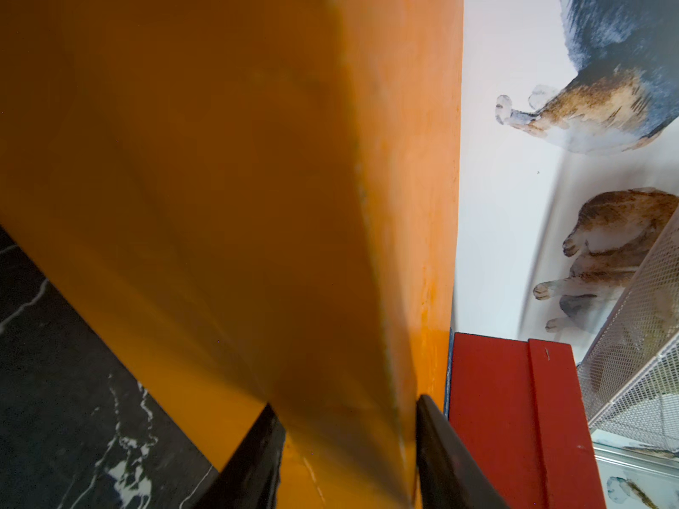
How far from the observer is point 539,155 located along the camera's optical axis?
330 mm

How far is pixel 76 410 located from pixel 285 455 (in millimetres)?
79

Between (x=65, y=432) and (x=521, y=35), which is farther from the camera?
(x=521, y=35)

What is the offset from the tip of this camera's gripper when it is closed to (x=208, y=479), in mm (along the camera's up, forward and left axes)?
(-69, 68, 77)

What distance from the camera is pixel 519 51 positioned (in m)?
0.270

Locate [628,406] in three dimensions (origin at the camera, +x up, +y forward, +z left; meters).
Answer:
(-0.196, 0.378, -0.400)

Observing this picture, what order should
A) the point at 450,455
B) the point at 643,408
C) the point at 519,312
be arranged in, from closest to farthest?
the point at 450,455, the point at 643,408, the point at 519,312

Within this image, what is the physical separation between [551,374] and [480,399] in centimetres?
7.5

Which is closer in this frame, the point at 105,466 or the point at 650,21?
the point at 105,466

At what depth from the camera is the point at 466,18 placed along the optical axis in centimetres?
26.5

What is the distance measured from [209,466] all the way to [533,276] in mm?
496

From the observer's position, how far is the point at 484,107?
31.4 cm

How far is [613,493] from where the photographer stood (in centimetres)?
71.1

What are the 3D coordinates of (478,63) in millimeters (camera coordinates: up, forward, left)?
(188, 288, -146)

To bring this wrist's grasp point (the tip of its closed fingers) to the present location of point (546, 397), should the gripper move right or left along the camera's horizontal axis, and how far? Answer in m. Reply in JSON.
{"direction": "right", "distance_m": 0.199}

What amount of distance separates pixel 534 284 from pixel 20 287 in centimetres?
57.5

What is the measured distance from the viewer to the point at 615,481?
28.36 inches

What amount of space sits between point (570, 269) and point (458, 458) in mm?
491

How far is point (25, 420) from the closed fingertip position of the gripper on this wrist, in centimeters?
10.5

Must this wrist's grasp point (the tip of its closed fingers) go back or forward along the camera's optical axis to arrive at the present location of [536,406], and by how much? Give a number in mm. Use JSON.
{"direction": "forward", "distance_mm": 173}

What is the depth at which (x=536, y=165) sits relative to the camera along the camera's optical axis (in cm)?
33.8

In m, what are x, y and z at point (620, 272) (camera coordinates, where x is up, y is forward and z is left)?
(-0.024, 0.402, -0.417)

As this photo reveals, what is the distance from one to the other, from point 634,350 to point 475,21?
1.333ft

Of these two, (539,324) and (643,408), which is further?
(539,324)

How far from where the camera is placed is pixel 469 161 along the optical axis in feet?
1.186

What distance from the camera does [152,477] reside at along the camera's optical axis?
0.444ft

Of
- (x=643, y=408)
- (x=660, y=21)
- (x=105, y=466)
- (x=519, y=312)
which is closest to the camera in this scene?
(x=105, y=466)
